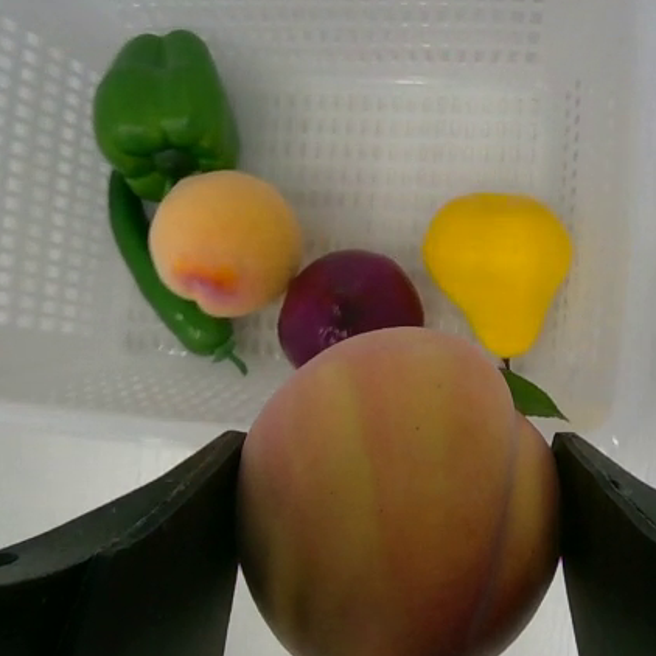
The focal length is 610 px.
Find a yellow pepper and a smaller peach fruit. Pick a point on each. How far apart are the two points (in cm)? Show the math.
Yellow pepper: pixel (498, 268), depth ≈ 30.0 cm
Smaller peach fruit: pixel (223, 241), depth ≈ 30.1 cm
Offset in the image plane ≈ 13.7 cm
Depth offset = 30.1 − 30.0 = 0.1 cm
Straight-line distance = √(offset in the image plane² + depth offset²) = √(13.7² + 0.1²) = 13.7 cm
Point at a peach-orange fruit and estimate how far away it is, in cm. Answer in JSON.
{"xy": [397, 521], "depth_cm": 10.2}
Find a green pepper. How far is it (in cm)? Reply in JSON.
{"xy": [164, 106], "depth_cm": 32.2}
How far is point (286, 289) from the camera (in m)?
0.333
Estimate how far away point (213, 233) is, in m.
0.300
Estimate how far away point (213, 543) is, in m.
0.111
